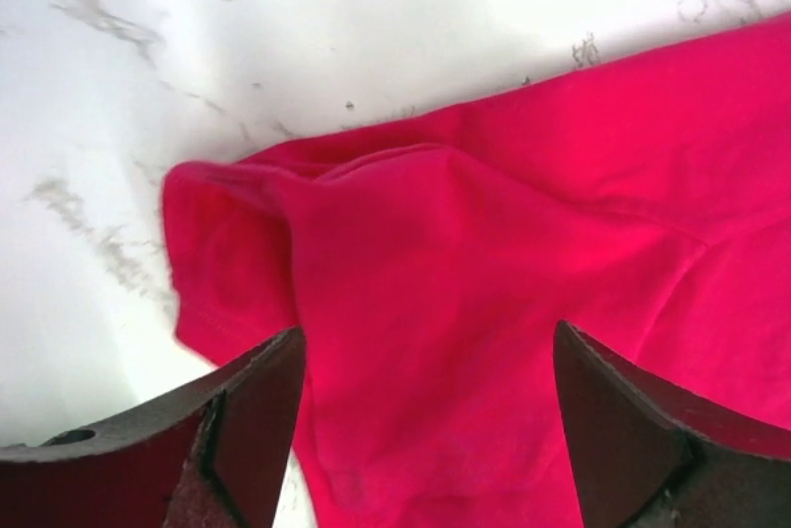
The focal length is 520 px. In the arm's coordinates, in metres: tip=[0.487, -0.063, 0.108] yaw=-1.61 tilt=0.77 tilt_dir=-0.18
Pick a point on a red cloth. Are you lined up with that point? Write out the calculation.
Red cloth: pixel (654, 198)
Where the gripper would land, going straight down: (402, 293)
Offset right in the image ≈ 0.121 m
Offset up in the image ≈ 0.043 m
Image right, in the arm's axes = (cos(yaw), sin(yaw)) = (cos(-1.61), sin(-1.61)) = (-0.039, -0.999)
Image up, in the arm's axes = (-sin(yaw), cos(yaw)) = (0.999, -0.039)
Move = offset right · image right + offset up · image up = 0.121 · (-0.039, -0.999) + 0.043 · (0.999, -0.039) = (0.038, -0.123) m
Target = tip + move = (0.487, -0.063) + (0.038, -0.123) = (0.525, -0.186) m
Length of the move = √(0.038² + (-0.123)²) = 0.129 m
Lined up (within 0.02 m)? 0.129 ≥ 0.02, so no
